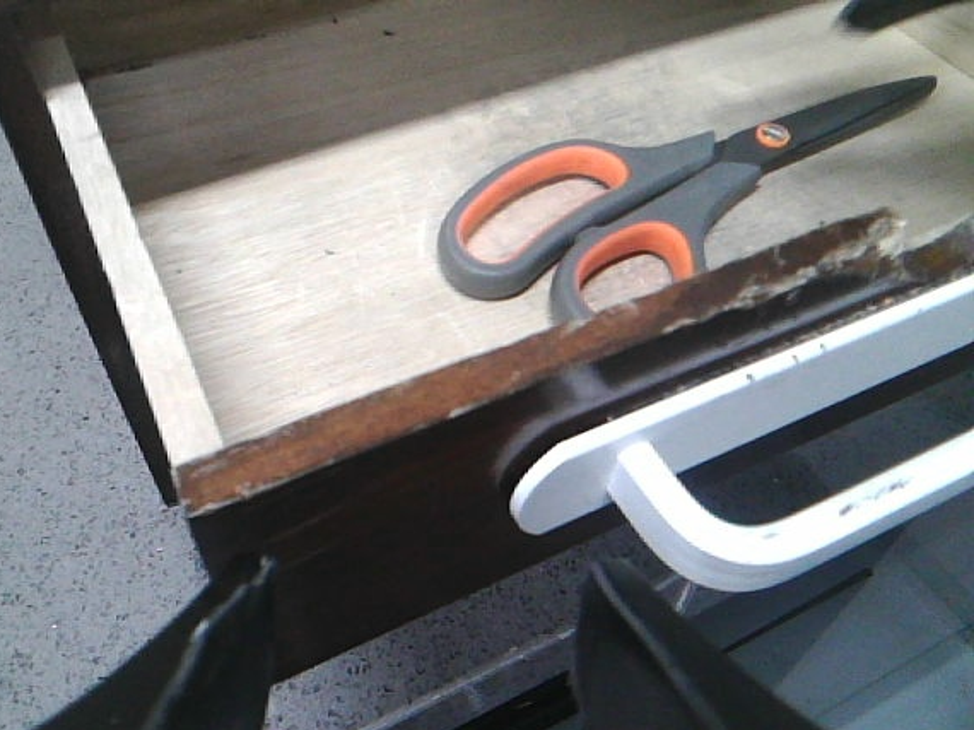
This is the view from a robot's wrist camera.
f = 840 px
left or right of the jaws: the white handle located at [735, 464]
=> right
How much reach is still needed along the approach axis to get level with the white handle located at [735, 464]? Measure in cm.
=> 7.1 centimeters
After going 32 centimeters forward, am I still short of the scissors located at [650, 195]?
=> no
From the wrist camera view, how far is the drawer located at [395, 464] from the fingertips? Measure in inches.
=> 1.0 inches
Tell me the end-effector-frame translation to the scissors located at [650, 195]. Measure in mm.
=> 73 millimeters to the right / 31 millimeters up / 172 millimeters forward
